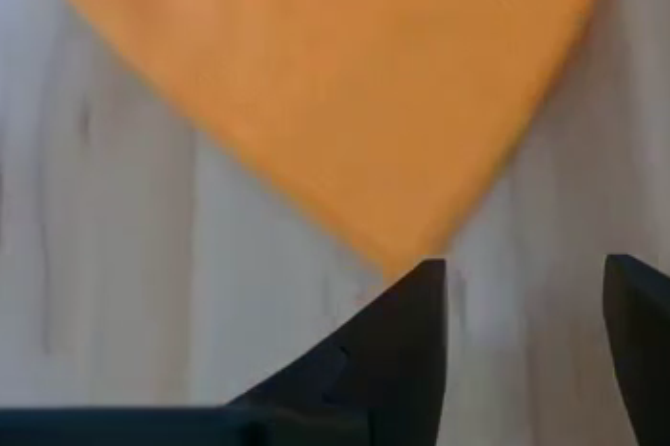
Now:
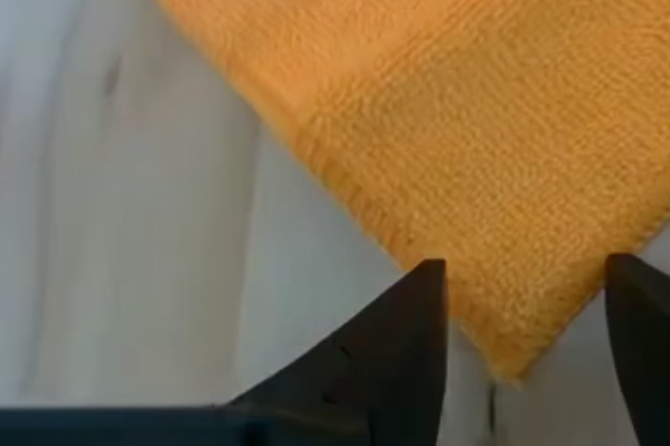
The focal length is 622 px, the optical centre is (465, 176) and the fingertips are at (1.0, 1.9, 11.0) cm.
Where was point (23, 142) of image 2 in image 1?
[22, 175]
